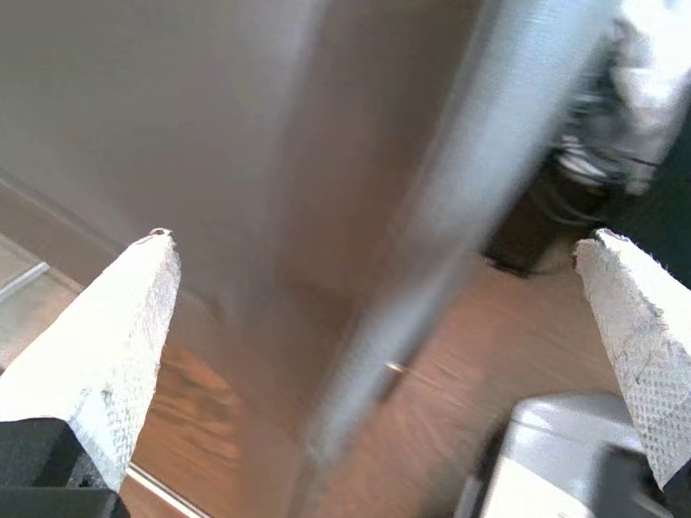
Operator: The spot at pixel (638, 494) and the spot at pixel (461, 385): which is further from the camera?
Robot: the spot at pixel (461, 385)
Operator: What is the distance between the camera and the spot at pixel (688, 93)? Report lengths in cm. A rough figure will do.
Robot: 84 cm
Operator: The spot at pixel (688, 93) is how far from the spot at pixel (461, 385)? Report lengths in cm. A rough figure will do.
Robot: 61 cm
Operator: What distance is the spot at pixel (630, 143) from the camera at? Report lengths in cm. A rough figure will do.
Robot: 84 cm
Operator: Estimate the distance from the camera to the spot at pixel (549, 176). Report lengths in cm. A rough figure will do.
Robot: 86 cm
Operator: I want to know how far the spot at pixel (689, 98) is from the camera. Report lengths in cm. A rough figure will do.
Robot: 84 cm
Operator: Find the depth of the spot at pixel (571, 224). Report lengths in cm. A rough figure will do.
Robot: 89 cm
